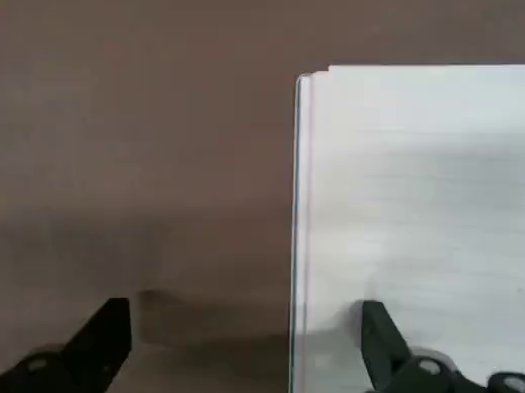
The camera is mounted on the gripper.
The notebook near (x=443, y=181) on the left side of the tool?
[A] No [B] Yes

[A]

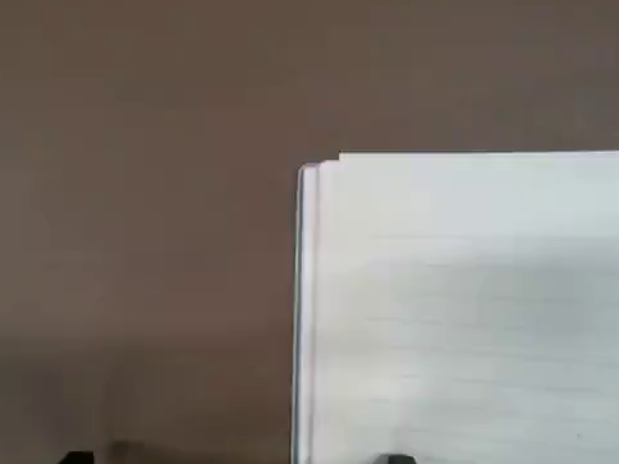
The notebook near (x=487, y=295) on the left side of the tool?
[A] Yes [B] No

[B]

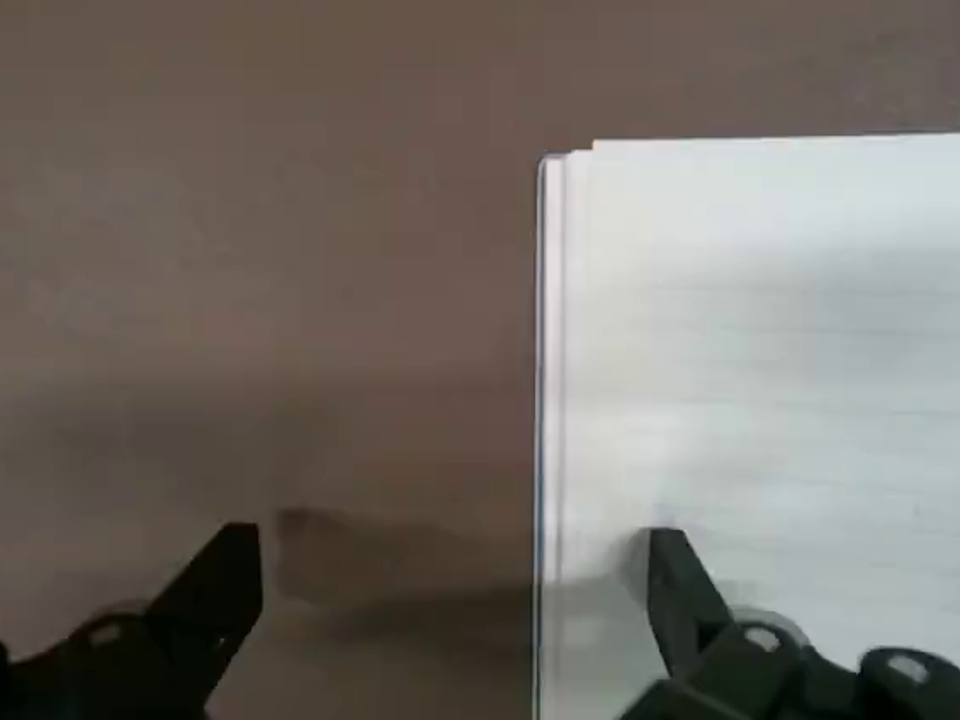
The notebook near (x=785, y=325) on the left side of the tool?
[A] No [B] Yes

[A]

